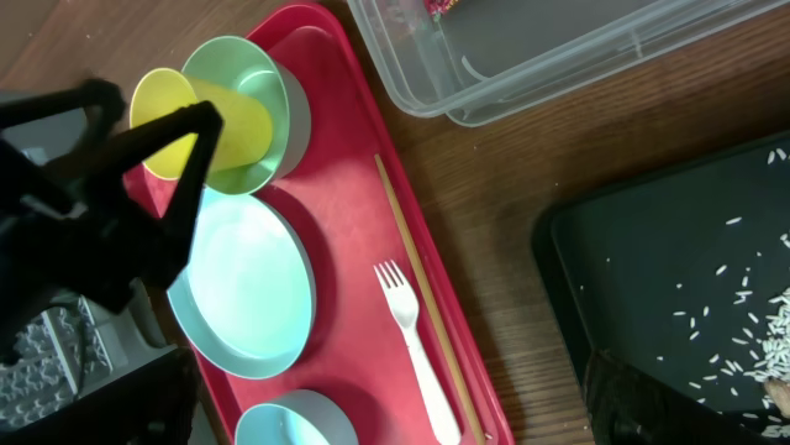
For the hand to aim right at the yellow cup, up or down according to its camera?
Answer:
up
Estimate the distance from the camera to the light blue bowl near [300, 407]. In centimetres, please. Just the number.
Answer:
34.3
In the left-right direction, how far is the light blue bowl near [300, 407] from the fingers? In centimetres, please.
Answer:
left: 7.9
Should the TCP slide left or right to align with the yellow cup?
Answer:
left
